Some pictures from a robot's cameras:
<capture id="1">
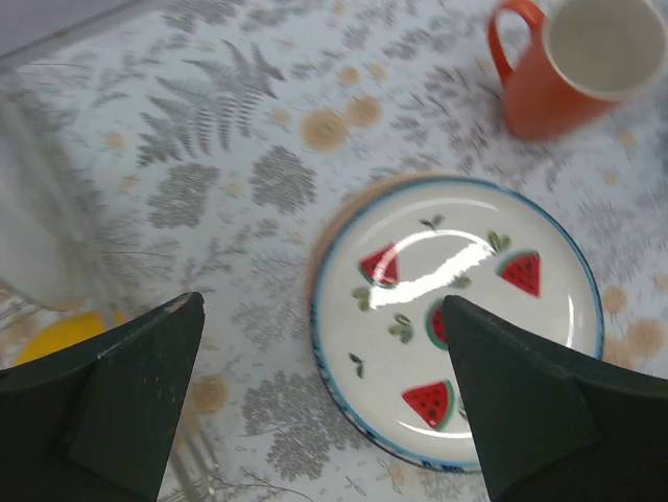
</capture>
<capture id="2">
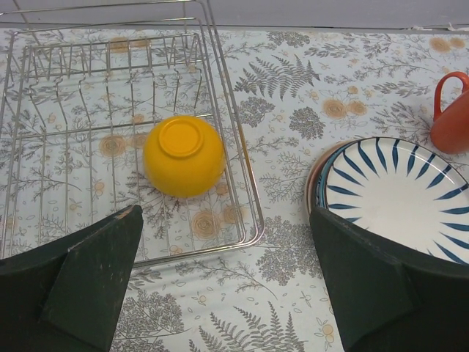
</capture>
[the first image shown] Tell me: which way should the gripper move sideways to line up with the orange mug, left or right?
Right.
